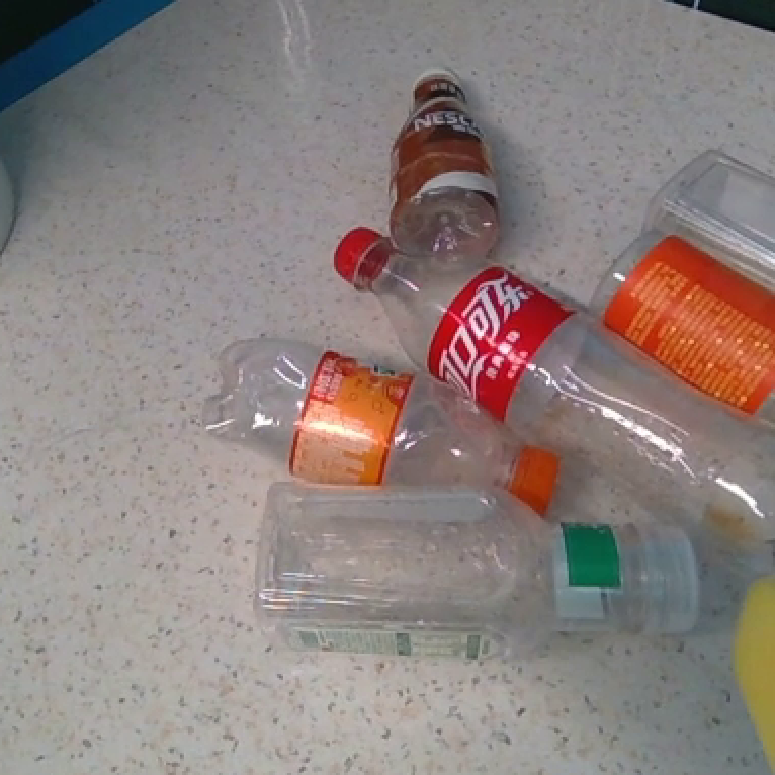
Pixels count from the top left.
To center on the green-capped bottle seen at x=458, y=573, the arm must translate right.
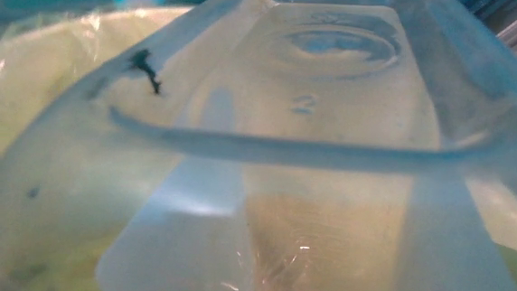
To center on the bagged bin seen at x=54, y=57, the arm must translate left.
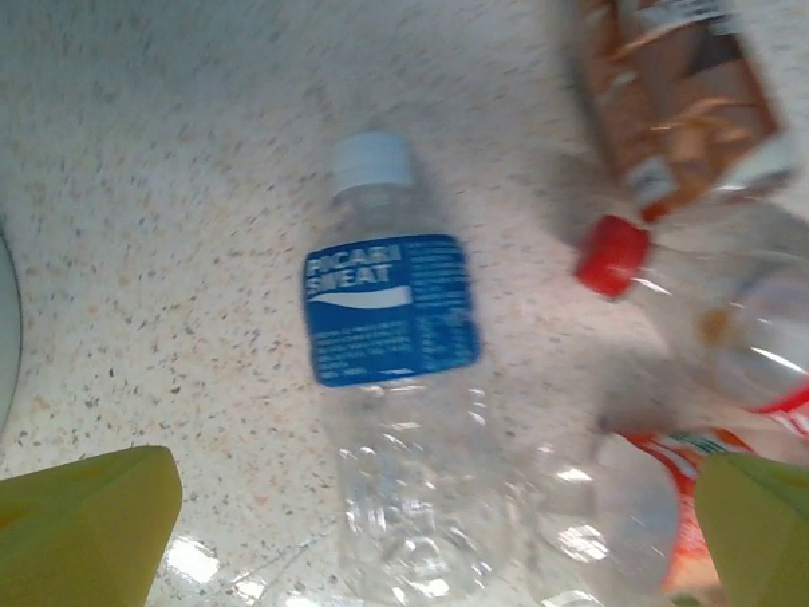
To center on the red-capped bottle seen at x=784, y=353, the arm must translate right.
